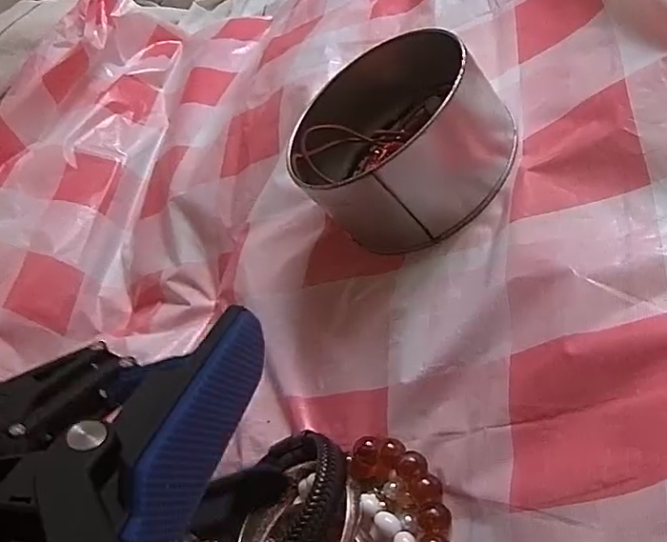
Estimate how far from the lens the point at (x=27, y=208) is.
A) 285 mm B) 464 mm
B
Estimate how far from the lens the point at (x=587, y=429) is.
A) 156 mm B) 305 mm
A
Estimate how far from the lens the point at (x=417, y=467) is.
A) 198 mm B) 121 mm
A
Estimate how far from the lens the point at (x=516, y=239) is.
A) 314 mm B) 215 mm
B
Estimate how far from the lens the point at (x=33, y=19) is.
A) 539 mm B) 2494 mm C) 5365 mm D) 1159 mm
A
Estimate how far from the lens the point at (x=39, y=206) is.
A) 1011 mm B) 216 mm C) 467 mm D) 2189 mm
C
